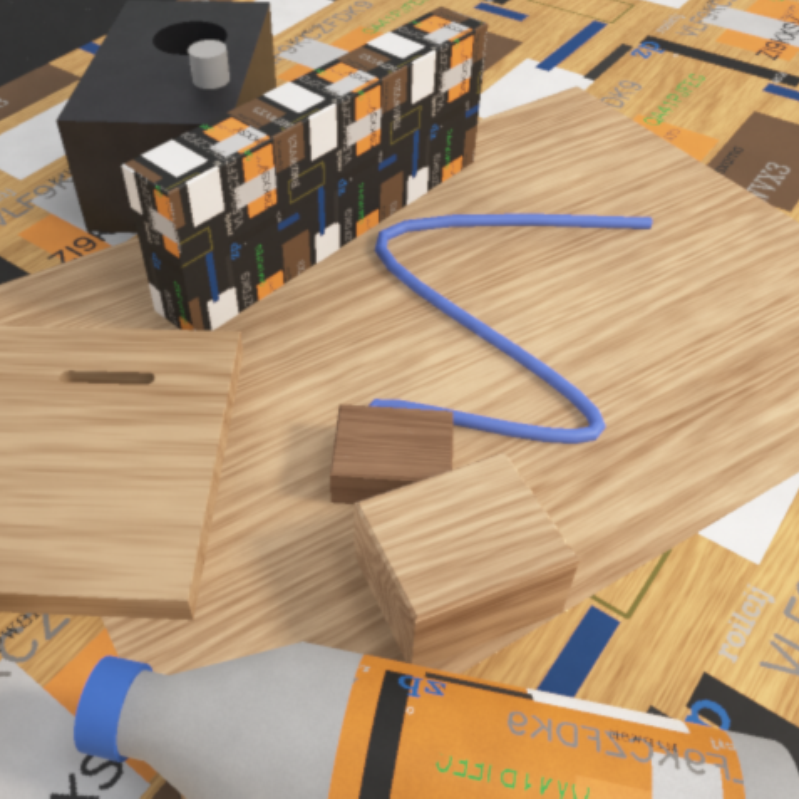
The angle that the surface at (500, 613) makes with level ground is 90°.
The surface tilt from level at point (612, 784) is 2°.
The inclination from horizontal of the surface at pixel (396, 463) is 0°.
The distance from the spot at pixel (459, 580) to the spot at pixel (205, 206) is 20 cm.
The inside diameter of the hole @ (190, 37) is 4 cm.
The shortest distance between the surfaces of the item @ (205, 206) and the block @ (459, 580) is 15 cm.
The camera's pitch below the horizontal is 47°.
